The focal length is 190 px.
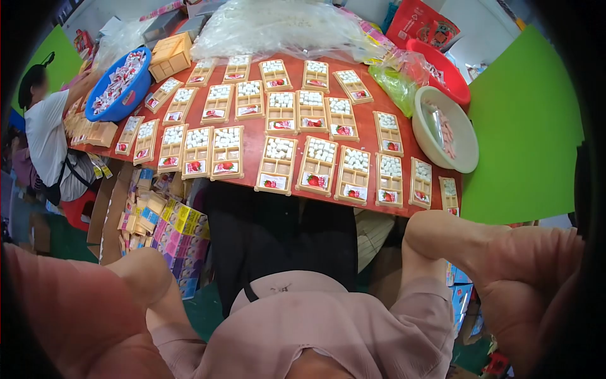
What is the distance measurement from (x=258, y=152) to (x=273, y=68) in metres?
0.29

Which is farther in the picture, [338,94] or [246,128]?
[338,94]

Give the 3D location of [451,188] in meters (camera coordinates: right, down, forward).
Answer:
(0.486, -0.009, 0.460)

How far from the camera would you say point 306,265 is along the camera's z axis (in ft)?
1.37

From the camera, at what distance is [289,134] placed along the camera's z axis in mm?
459

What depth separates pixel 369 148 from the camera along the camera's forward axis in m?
0.47

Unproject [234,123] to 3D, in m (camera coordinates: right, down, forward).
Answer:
(-0.156, -0.175, 0.461)

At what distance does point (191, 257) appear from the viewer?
568mm

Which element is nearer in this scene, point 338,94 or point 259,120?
point 259,120

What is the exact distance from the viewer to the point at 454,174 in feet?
1.53

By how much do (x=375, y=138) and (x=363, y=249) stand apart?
0.74m

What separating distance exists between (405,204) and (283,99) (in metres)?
0.43

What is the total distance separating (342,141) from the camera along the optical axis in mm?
471

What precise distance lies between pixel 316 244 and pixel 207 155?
352 mm

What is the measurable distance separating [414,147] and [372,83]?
248 millimetres

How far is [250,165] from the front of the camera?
1.442ft

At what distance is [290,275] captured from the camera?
0.39 m

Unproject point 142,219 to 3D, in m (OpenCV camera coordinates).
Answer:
(-0.578, 0.107, 0.561)

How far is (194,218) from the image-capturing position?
55.0 centimetres

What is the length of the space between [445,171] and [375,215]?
0.57m

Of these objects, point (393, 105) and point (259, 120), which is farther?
point (393, 105)
